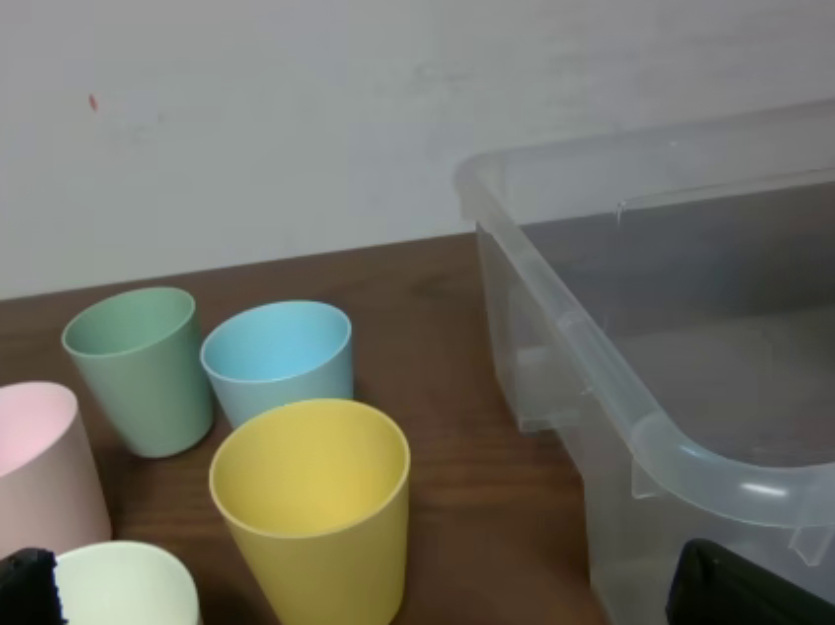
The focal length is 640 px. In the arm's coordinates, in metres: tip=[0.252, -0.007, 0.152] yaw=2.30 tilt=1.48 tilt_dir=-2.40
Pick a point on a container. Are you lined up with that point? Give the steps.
Container: pixel (703, 460)
Where the gripper would land if lowered vertically: below the image
Gap right in the image: about 0.083 m
Gap up in the image: about 0.055 m
Image right, in the arm's axes = (cos(yaw), sin(yaw)) = (cos(2.30), sin(2.30)) = (-0.666, 0.746)
Image up, in the arm's axes = (-sin(yaw), cos(yaw)) = (-0.746, -0.666)
Move = gap right * image right + gap up * image up = 0.083 * (-0.666, 0.746) + 0.055 * (-0.746, -0.666) = (-0.096, 0.025) m
New position = tip + move = (0.252, -0.007) + (-0.096, 0.025) = (0.156, 0.018) m
Length of the move = sqrt((-0.096)^2 + 0.025^2) = 0.099 m
Lined up (within 0.02 m)? 0.099 >= 0.02, so no
